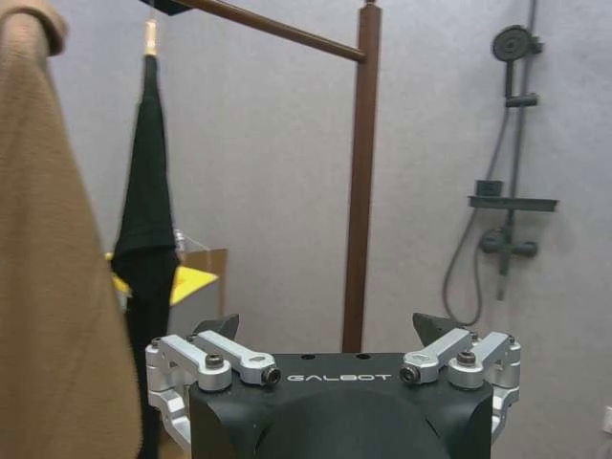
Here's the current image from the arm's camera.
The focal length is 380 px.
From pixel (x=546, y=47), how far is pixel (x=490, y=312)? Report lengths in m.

0.98

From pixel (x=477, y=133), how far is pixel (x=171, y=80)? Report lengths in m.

1.64

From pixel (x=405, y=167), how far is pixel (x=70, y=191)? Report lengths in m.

1.45

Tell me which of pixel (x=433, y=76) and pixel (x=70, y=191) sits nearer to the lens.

pixel (x=70, y=191)

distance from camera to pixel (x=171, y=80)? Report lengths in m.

2.12

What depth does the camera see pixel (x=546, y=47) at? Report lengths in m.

1.32

